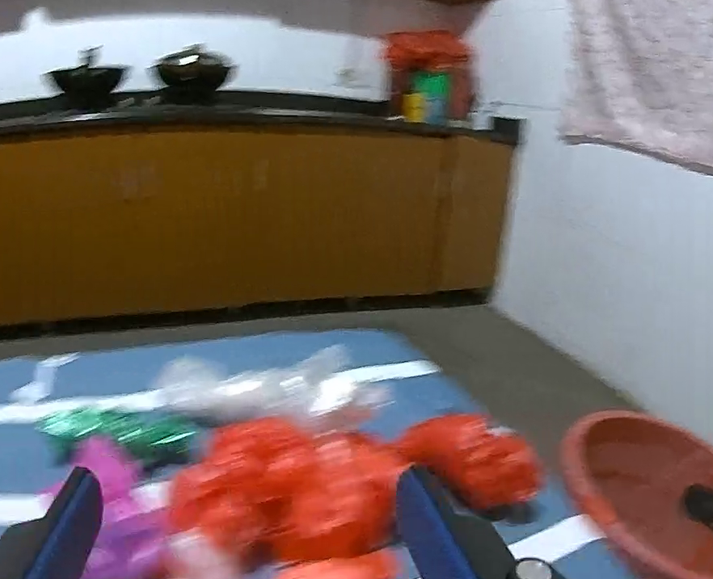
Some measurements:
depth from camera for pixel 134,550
around 0.7 ft
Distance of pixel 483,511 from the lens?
around 1.1 ft
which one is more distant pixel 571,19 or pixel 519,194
pixel 519,194
